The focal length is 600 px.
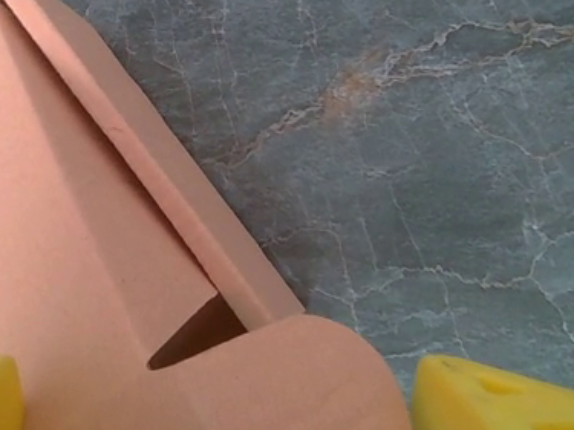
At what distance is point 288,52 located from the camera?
155 millimetres

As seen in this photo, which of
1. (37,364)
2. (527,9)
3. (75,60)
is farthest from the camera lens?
(527,9)

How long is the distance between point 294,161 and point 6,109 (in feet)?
0.235

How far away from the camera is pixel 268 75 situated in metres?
0.156

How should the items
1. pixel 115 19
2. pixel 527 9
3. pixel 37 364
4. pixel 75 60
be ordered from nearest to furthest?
pixel 37 364 < pixel 75 60 < pixel 527 9 < pixel 115 19

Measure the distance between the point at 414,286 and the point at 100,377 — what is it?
0.082 m

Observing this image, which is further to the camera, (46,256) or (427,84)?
(427,84)

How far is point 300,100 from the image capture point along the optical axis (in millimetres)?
154

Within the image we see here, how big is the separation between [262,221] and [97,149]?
0.055 metres

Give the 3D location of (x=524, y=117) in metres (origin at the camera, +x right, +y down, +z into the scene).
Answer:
(0.054, -0.023, 0.142)

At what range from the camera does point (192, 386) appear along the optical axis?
8.8 cm

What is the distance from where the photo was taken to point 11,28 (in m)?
0.125

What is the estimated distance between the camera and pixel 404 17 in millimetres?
148

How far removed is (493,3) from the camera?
143mm

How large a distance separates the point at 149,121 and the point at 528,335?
9.9cm

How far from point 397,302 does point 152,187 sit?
69 millimetres

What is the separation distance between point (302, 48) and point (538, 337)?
8.8 centimetres

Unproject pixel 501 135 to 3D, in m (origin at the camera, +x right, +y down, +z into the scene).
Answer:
(0.049, -0.019, 0.143)

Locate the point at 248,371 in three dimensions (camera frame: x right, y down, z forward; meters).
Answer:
(-0.006, 0.022, 0.087)

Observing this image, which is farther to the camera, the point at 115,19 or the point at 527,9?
the point at 115,19

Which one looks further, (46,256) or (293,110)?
(293,110)

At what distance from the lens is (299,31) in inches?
6.06

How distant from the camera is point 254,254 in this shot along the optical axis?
0.139m
